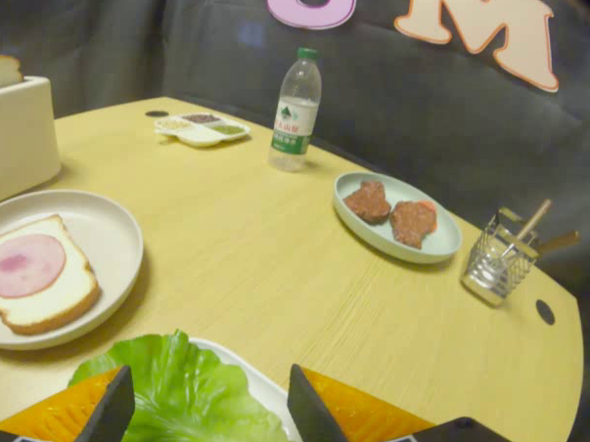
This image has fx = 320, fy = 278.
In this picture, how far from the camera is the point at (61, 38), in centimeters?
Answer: 57.4
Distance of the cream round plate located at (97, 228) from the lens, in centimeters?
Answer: 28.4
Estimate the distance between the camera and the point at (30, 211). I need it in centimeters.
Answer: 26.1
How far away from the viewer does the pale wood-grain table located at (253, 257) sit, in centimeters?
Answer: 33.1
